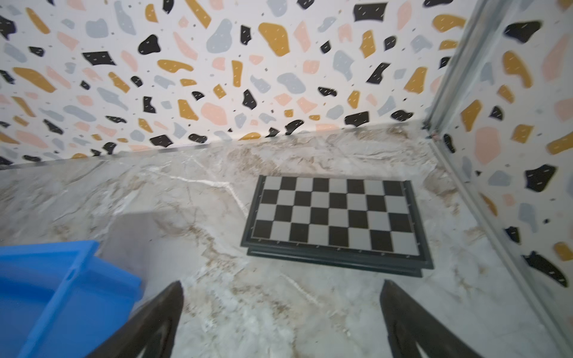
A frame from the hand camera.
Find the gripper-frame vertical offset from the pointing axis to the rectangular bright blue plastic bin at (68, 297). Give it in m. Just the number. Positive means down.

+0.111

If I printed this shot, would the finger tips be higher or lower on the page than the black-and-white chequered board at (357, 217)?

Lower

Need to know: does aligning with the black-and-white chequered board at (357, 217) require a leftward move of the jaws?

No

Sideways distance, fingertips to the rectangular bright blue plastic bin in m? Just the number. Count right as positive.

-0.219

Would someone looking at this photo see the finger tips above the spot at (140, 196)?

No

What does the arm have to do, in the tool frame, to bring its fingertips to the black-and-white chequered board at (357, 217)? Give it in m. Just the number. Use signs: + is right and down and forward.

+0.111, +0.092, +0.172

